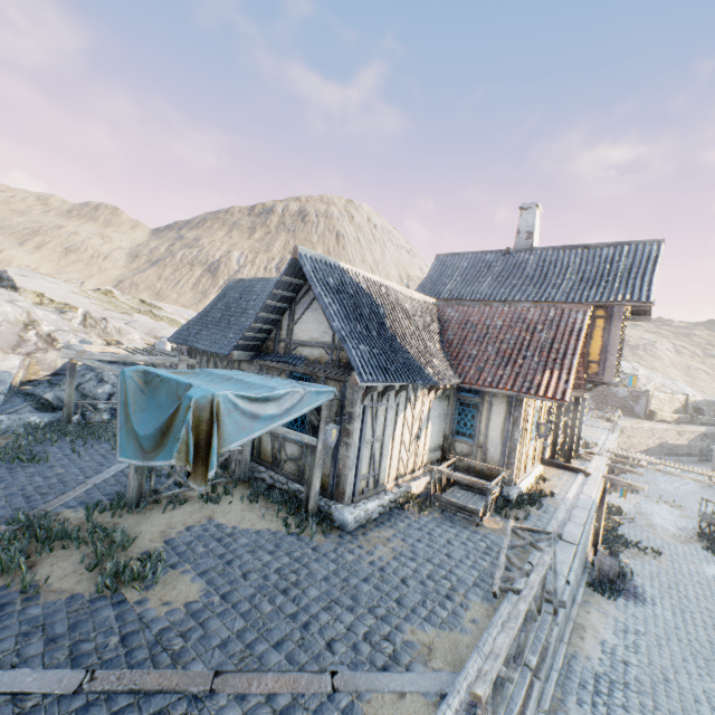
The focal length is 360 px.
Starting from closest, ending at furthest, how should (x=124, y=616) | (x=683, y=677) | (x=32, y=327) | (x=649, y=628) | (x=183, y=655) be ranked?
(x=183, y=655)
(x=124, y=616)
(x=683, y=677)
(x=649, y=628)
(x=32, y=327)

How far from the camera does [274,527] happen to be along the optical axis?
7812 mm

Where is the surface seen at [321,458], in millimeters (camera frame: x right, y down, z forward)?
(-852, 2373, 8391)

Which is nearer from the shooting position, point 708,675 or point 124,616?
point 124,616

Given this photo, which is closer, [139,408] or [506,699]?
[506,699]

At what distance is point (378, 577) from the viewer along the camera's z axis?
6.57m

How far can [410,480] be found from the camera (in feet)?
34.7

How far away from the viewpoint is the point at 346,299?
9.23 m

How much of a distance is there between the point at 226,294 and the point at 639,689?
1711 cm

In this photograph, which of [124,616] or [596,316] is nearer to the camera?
[124,616]

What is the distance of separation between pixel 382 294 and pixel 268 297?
369cm

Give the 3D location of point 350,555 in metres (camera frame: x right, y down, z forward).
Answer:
(-0.14, 3.95, 7.12)

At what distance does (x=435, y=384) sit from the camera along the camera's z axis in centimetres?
1020

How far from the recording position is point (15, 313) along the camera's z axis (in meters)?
15.8

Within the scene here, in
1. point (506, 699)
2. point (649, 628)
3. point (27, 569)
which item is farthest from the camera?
point (649, 628)

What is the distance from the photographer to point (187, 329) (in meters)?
14.2

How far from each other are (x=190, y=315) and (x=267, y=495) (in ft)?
83.8

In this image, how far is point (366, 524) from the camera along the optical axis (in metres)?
8.45

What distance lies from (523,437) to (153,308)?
94.3ft

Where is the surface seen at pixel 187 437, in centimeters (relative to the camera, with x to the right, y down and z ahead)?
(-270, 127, 567)

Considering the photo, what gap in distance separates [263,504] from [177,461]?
3780 millimetres

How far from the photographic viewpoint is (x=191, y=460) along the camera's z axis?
5684mm

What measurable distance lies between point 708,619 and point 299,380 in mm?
15347
